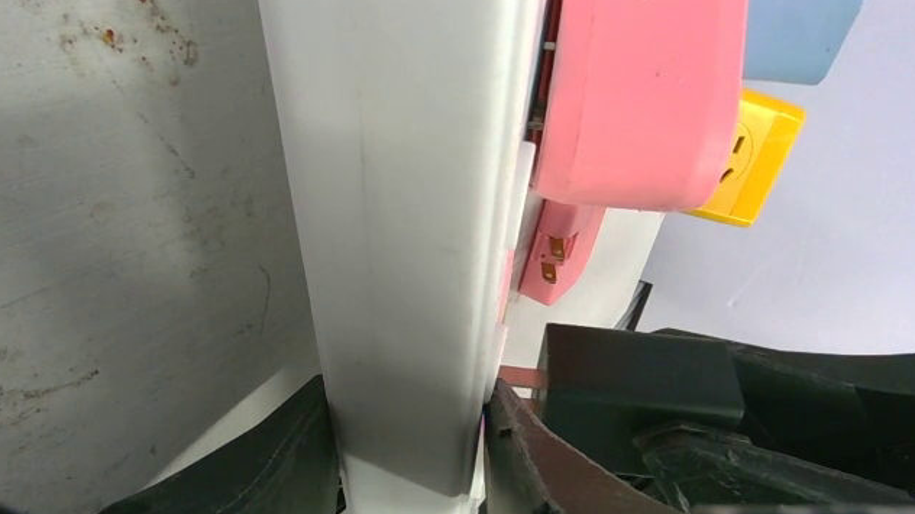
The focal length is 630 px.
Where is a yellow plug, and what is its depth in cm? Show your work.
Position in the image: (770, 119)
Endpoints: (721, 221), (776, 99)
Size in pixels = sqrt((776 - 721)^2 + (221 - 99)^2) = 134 px
Physical size: about 5.9 cm
Distance = focal length * physical size / size in pixels = 630 * 5.9 / 134 = 27.7 cm
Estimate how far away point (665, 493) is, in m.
0.156
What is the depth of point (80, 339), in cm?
10.0
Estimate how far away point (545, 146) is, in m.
0.103
